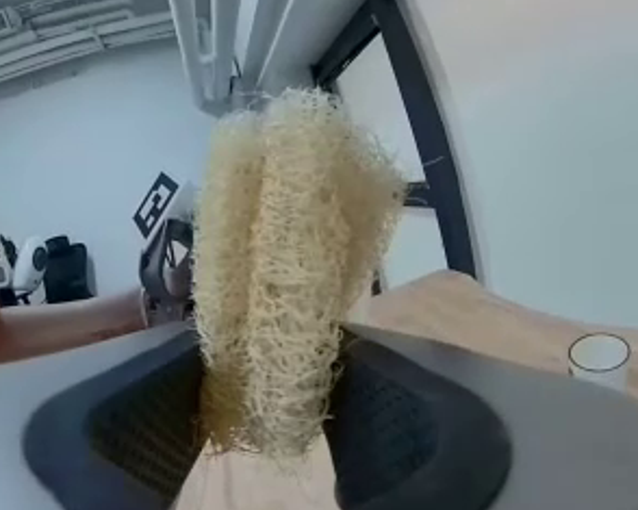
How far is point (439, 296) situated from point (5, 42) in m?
3.268

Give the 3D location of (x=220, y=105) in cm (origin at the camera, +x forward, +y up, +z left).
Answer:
(250.3, 126.2, 83.8)

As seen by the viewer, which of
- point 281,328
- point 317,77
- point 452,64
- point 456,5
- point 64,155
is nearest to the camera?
point 281,328

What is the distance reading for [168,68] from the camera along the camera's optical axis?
2.277 metres

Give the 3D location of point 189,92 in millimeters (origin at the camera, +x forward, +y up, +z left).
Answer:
(2384, 1349, 1090)

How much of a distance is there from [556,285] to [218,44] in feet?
6.395

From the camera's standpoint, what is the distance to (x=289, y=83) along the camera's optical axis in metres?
1.937

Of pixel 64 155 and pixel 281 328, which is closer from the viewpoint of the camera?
pixel 281 328

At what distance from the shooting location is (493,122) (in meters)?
0.971

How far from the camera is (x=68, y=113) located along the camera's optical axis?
2040 millimetres

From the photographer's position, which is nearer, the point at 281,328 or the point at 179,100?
the point at 281,328

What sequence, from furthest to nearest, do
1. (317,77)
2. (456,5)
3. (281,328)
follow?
(317,77) > (456,5) > (281,328)

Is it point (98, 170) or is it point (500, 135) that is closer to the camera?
point (500, 135)

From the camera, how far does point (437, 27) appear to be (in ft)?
3.203

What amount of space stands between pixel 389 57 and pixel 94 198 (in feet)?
7.833

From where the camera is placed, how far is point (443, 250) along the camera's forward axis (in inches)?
52.97

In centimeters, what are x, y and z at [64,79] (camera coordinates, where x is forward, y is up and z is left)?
(197.2, 137.8, 216.1)

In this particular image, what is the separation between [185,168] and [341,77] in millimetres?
1514

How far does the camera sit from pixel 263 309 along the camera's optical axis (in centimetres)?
9.5

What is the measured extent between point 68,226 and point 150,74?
1471mm

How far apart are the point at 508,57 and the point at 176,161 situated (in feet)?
7.887

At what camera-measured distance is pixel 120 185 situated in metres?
2.288

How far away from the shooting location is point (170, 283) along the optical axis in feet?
0.711
